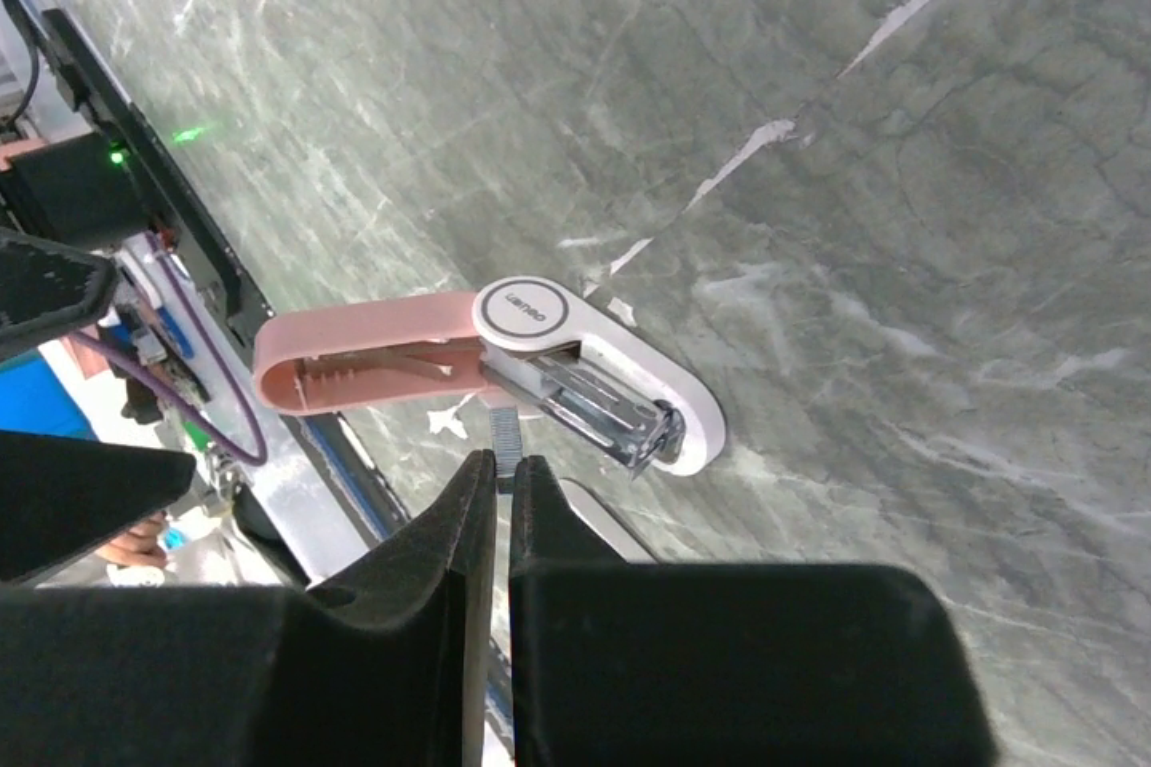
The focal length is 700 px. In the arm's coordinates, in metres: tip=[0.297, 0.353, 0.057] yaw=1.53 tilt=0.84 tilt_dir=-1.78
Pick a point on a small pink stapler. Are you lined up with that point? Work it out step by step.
Small pink stapler: pixel (517, 339)
Spot straight below the gripper: (590, 413)
Error right in the image: about -0.020 m
Error up in the image: about 0.011 m
Image right, in the arm's axes = (cos(yaw), sin(yaw)) = (cos(1.53), sin(1.53)) = (0.041, 0.999)
Image up, in the arm's axes = (-sin(yaw), cos(yaw)) = (-0.999, 0.041)
Move = error right * image right + error up * image up = -0.020 * (0.041, 0.999) + 0.011 * (-0.999, 0.041) = (-0.012, -0.020) m
Target = tip + move = (0.297, 0.353) + (-0.012, -0.020) = (0.285, 0.333) m
Distance to move = sqrt((-0.012)^2 + (-0.020)^2) = 0.023 m
Lined up (within 0.02 m)? 0.023 >= 0.02, so no
